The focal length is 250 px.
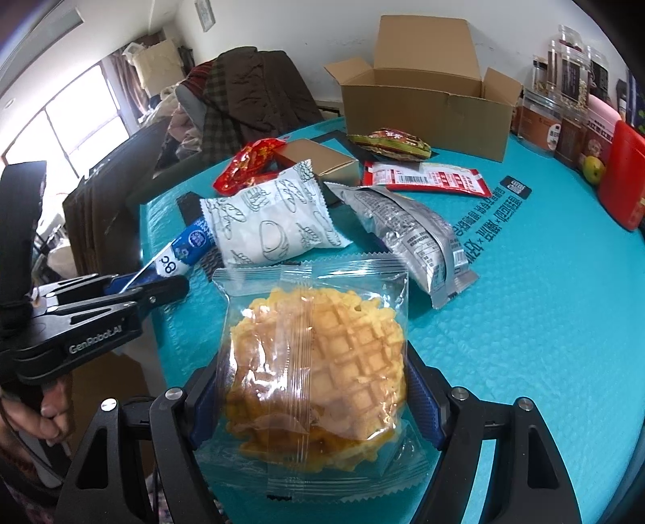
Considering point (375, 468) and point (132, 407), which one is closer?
point (132, 407)

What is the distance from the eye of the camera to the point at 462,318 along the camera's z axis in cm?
13.9

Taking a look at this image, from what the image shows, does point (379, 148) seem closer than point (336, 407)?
No

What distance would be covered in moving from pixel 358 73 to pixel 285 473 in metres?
0.49

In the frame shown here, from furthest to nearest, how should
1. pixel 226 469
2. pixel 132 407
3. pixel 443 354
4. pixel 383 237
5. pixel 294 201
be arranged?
pixel 294 201
pixel 383 237
pixel 443 354
pixel 226 469
pixel 132 407

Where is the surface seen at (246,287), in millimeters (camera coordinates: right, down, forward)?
(-41, 7, 136)

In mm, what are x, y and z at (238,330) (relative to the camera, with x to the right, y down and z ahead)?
(-36, 25, 106)

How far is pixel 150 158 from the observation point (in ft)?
2.90

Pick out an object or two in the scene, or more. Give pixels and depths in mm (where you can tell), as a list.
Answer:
- open cardboard box (427, 105): 232 mm
- flat red-white packet (427, 177): 223 mm
- small brown box (319, 161): 215 mm
- red container (625, 173)
- clothes-draped chair (250, 97): 654 mm
- yellow waffle bun (323, 347): 96 mm

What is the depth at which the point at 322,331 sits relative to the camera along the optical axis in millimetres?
100

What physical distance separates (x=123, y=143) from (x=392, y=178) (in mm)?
1129

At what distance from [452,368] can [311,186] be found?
0.546 feet

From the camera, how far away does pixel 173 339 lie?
161mm

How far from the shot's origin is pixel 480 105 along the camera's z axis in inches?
7.81

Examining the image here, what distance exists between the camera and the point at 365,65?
1.156 ft

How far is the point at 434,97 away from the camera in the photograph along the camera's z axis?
0.716 ft

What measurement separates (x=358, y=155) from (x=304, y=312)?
0.26m

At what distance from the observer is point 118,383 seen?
0.71m
